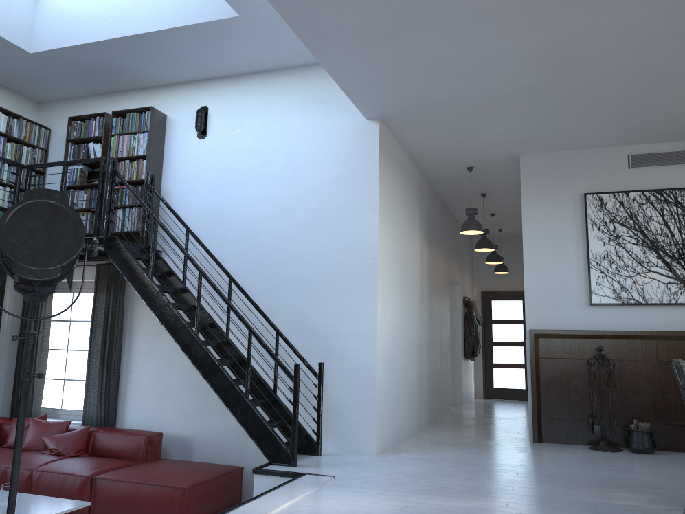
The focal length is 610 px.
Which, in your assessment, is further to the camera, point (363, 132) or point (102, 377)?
point (102, 377)

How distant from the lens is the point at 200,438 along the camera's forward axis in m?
6.37

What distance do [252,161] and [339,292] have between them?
178 centimetres

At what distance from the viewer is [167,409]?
6544 millimetres

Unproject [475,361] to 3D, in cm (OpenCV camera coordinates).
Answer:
(275, 216, 1267)

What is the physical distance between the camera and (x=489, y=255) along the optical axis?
10405mm

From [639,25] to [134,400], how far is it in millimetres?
5958

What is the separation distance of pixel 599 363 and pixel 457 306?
15.7 feet

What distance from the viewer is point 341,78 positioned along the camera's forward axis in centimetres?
532

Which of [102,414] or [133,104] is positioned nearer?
[102,414]

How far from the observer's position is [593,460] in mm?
5707

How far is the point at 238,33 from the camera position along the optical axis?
5.93 meters

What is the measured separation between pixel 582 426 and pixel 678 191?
276cm

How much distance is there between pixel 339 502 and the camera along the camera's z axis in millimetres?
3972

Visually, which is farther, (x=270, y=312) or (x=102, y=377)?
(x=102, y=377)

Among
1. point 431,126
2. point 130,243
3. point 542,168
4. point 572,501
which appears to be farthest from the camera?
point 542,168

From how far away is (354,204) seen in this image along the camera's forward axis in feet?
20.3

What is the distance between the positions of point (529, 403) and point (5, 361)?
6156 millimetres

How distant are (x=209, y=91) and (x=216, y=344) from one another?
2973 millimetres

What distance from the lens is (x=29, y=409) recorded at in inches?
276

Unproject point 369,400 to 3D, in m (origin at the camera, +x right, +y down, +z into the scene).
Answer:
(0.26, 1.36, 5.83)

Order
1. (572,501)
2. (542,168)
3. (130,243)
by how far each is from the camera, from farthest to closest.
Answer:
1. (542,168)
2. (130,243)
3. (572,501)

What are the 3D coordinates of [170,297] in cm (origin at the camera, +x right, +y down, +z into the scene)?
(-190, 45, 674)
